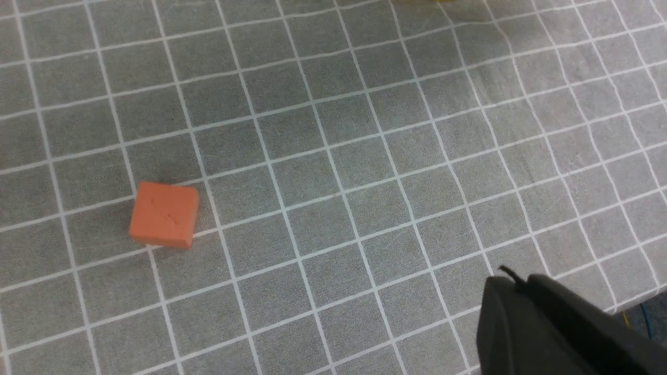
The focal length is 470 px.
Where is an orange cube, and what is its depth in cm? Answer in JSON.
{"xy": [163, 213], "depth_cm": 30.3}
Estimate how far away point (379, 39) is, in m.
0.417
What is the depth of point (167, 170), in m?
0.343
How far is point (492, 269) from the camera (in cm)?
37.9
